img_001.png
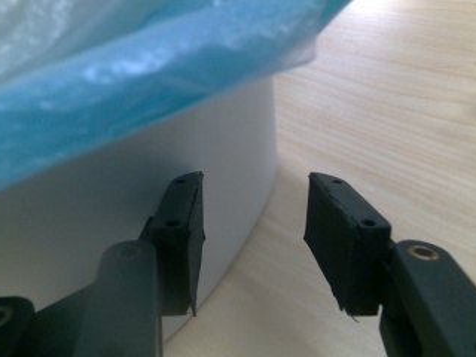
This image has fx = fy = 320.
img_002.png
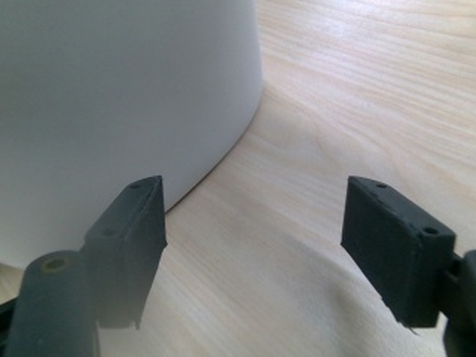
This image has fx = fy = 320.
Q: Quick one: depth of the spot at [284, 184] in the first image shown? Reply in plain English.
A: Relative to the camera, the spot at [284, 184] in the first image shown sits at a depth of 20.1cm.
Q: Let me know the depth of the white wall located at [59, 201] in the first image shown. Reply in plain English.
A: The camera is separated from the white wall located at [59, 201] in the first image shown by 9.0cm.
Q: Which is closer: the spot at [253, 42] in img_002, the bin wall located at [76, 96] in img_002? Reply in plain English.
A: Between the spot at [253, 42] in img_002 and the bin wall located at [76, 96] in img_002, the one more in the foreground is the bin wall located at [76, 96] in img_002.
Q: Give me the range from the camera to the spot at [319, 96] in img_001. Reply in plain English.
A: Along the camera's viewing axis, the spot at [319, 96] in img_001 is 24.9cm out.
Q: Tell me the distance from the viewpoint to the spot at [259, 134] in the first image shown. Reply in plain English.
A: Judging by eye, the spot at [259, 134] in the first image shown is 16.7cm from the camera.
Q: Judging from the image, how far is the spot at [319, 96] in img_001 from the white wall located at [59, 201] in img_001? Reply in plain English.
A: Going straight from the spot at [319, 96] in img_001 to the white wall located at [59, 201] in img_001 covers 20.7cm.
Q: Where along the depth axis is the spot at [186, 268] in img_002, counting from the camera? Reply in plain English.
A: Looking through the camera, the spot at [186, 268] in img_002 is about 14.6cm away.
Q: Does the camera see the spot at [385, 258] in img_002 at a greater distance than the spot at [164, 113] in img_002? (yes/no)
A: no
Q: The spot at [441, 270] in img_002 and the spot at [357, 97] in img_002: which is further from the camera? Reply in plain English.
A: Of the spot at [441, 270] in img_002 and the spot at [357, 97] in img_002, the camera is farther from the spot at [357, 97] in img_002.
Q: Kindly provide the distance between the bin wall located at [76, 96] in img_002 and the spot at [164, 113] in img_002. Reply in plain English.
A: The distance separating the bin wall located at [76, 96] in img_002 and the spot at [164, 113] in img_002 is roughly 3.7cm.
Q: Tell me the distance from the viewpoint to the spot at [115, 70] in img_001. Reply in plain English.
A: The depth of the spot at [115, 70] in img_001 is 6.6cm.
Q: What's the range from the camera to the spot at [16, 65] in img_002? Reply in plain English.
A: From the lens, the spot at [16, 65] in img_002 is about 8.6cm away.
